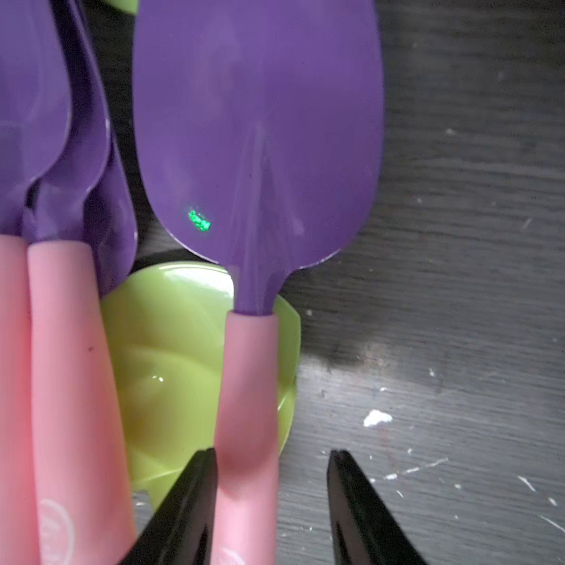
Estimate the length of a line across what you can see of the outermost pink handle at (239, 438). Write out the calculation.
True span: about 1.8 cm
Endpoints: (214, 438), (277, 440)
Span in the image = sqrt((277 - 214)^2 + (440 - 438)^2) = 63 px
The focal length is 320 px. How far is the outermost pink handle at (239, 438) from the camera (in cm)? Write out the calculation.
Depth = focal length * true span / span in the image = 320 * 1.8 / 63 = 9.1 cm
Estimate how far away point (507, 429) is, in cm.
11.9
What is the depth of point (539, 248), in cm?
9.9
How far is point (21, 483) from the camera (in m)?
0.09
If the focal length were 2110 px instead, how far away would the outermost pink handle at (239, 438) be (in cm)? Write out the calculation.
Depth = focal length * true span / span in the image = 2110 * 1.8 / 63 = 60.3 cm
